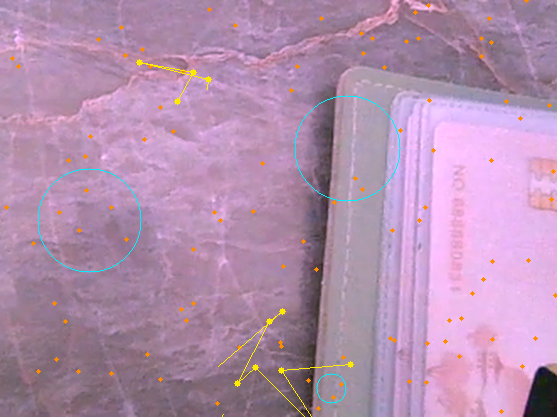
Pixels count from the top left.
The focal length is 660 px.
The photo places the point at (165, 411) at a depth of 14 cm.
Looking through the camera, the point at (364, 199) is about 14 cm away.
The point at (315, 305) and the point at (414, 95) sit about 5 cm from each other.
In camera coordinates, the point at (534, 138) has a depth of 15 cm.
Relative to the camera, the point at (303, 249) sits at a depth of 15 cm.
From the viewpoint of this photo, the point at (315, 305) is 15 cm away.
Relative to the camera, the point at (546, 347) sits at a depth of 15 cm.
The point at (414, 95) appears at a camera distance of 15 cm.
